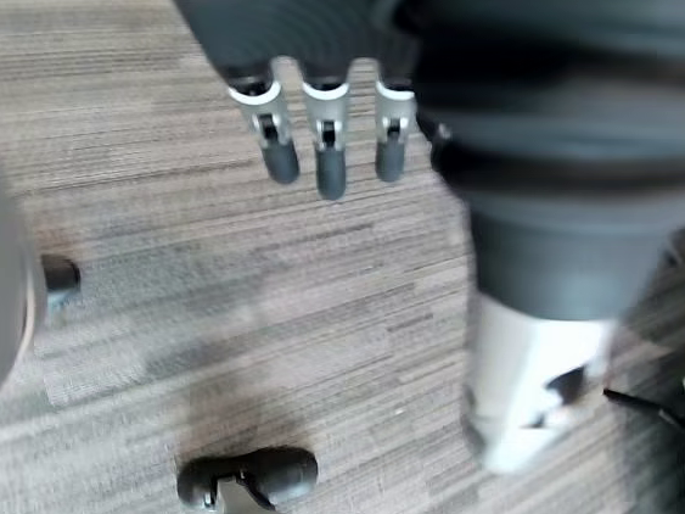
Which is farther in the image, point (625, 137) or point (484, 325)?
point (484, 325)

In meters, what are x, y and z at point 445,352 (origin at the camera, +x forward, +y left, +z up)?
(0.660, -0.188, -0.171)

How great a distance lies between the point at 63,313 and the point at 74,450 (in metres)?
0.173

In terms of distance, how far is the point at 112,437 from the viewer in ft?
1.625

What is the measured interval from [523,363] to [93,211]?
0.578m

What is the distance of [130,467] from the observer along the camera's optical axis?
0.498 meters

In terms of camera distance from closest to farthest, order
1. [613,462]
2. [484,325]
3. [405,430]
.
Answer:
1. [484,325]
2. [405,430]
3. [613,462]

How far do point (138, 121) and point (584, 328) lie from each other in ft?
2.011

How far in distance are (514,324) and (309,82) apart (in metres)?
0.096

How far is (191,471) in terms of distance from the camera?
50.4 centimetres

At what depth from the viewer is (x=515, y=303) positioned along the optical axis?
6.5 centimetres

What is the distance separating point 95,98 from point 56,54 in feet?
0.238

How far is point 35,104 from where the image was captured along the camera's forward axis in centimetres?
50.2

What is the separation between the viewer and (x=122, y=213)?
0.519 m

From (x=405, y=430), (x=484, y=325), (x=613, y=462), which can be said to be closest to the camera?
(x=484, y=325)

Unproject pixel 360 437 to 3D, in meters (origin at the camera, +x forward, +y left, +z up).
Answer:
(0.596, -0.031, -0.291)

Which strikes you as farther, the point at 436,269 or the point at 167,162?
the point at 436,269

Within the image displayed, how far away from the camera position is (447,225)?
0.687 meters

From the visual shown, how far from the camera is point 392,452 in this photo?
61.1 cm

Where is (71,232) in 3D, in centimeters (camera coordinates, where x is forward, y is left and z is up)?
(50.0, 35.3, 3.3)

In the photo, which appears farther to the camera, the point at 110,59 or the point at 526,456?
the point at 110,59

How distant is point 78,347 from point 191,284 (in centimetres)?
15.4

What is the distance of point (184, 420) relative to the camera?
0.521 meters
